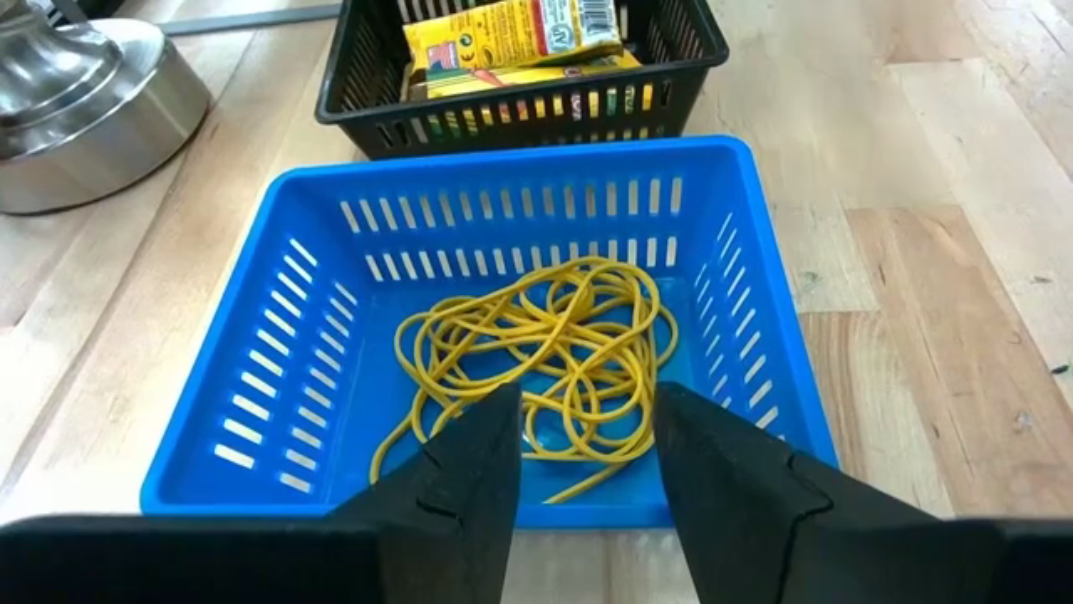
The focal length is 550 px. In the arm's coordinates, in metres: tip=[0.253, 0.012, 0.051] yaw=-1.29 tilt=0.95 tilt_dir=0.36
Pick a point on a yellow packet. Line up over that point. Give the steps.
Yellow packet: pixel (512, 32)
Where the gripper would land: (601, 489)
Gap right in the image ≈ -0.024 m
Gap up in the image ≈ 0.180 m
Image right, in the arm's axes = (cos(yaw), sin(yaw)) = (cos(-1.29), sin(-1.29)) = (0.277, -0.961)
Image up, in the arm's axes = (-sin(yaw), cos(yaw)) = (0.961, 0.277)
Move = gap right · image right + gap up · image up = -0.024 · (0.277, -0.961) + 0.180 · (0.961, 0.277) = (0.166, 0.073) m
Target = tip + move = (0.253, 0.012) + (0.166, 0.073) = (0.419, 0.085) m
Distance to move = √(0.166² + 0.073²) = 0.181 m
Already lined up (within 0.02 m)? 0.181 ≥ 0.02, so no
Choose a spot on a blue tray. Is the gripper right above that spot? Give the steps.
Blue tray: pixel (386, 235)
Where the gripper would land: (601, 489)
Gap right in the image ≈ -0.070 m
Gap up in the image ≈ 0.085 m
Image right, in the arm's axes = (cos(yaw), sin(yaw)) = (cos(-1.29), sin(-1.29)) = (0.277, -0.961)
Image up, in the arm's axes = (-sin(yaw), cos(yaw)) = (0.961, 0.277)
Move = gap right · image right + gap up · image up = -0.070 · (0.277, -0.961) + 0.085 · (0.961, 0.277) = (0.062, 0.091) m
Target = tip + move = (0.253, 0.012) + (0.062, 0.091) = (0.315, 0.103) m
Distance to move = √(0.062² + 0.091²) = 0.110 m
Lined up (within 0.02 m)? 0.110 ≥ 0.02, so no
